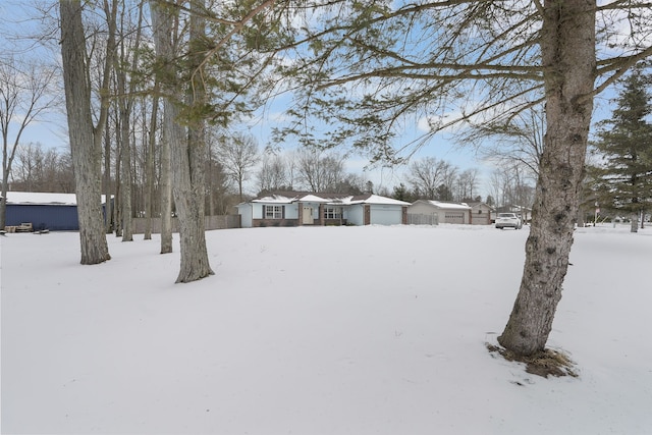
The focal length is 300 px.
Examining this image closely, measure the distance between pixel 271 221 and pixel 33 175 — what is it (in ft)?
103

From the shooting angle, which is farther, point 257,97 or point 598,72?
point 257,97

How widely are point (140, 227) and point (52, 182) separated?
858 inches

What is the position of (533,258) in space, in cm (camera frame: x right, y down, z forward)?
(182, 36, 267)

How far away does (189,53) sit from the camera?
2.70m

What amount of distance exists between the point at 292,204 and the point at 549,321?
24.7 meters

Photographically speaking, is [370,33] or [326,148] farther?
[326,148]

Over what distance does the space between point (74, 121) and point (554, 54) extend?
29.0 ft

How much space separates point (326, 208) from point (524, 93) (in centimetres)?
2497

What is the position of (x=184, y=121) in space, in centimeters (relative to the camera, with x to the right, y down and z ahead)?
(-132, -89, 284)

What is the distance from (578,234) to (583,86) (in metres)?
16.8

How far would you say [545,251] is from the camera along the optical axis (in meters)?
2.60

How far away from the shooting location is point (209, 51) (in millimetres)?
2666

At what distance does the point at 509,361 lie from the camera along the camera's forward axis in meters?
2.68

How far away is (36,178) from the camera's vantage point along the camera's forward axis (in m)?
35.4

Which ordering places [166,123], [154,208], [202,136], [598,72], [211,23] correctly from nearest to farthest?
[598,72], [211,23], [202,136], [166,123], [154,208]

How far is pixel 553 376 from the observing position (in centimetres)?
249

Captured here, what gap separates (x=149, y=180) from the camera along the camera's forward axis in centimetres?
1408

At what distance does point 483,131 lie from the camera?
4.02 meters

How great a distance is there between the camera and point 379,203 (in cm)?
2727

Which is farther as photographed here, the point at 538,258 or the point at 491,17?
the point at 491,17

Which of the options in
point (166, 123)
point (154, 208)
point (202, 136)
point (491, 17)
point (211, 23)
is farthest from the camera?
point (154, 208)

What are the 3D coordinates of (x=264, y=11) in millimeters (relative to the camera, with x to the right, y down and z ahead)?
(-536, -1790, 2646)
